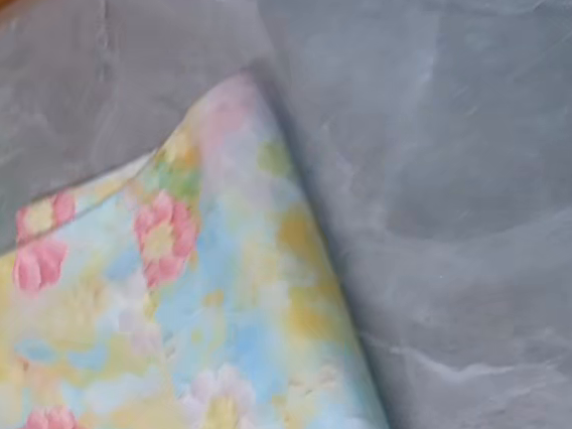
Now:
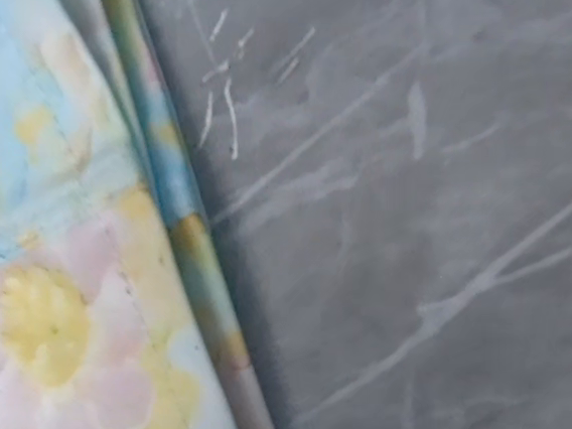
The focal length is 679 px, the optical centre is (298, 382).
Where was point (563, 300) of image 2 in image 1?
out of view
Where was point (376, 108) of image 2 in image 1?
out of view
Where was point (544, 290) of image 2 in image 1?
out of view
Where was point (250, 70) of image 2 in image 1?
out of view
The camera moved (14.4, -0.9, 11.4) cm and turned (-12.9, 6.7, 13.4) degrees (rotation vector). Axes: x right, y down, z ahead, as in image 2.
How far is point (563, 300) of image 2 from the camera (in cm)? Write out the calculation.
Same point in image 1: out of view, so can't triangulate
Estimated depth: about 11.1 cm
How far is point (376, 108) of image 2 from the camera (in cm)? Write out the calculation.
Same point in image 1: out of view, so can't triangulate
Estimated depth: about 11.7 cm
